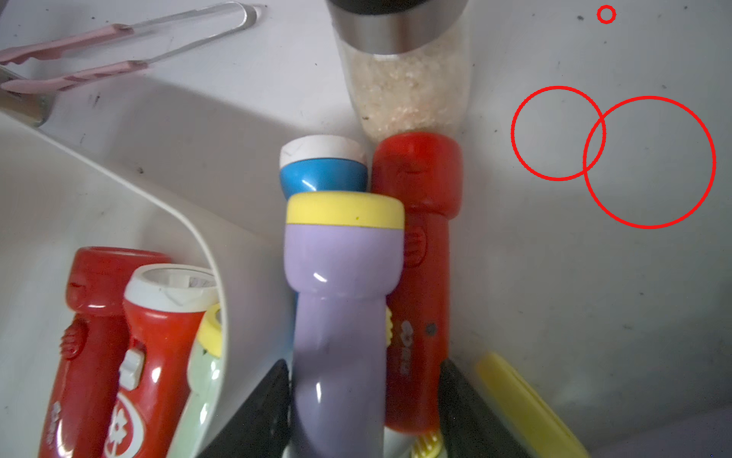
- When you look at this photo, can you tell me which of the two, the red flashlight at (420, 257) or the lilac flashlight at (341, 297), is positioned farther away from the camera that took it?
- the red flashlight
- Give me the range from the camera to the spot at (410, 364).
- 10.6 centimeters
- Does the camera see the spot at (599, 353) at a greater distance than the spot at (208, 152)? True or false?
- false
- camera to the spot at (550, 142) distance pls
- 14.1 centimeters
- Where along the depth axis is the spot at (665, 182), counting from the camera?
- 12.5 centimeters
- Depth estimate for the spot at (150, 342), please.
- 12.8 centimeters
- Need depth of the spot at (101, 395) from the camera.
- 14.1 centimeters
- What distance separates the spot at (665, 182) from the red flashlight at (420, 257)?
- 12.8 centimeters
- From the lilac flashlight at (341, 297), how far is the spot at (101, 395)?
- 16.1 centimeters
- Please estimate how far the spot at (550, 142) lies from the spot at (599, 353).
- 10.1 centimeters
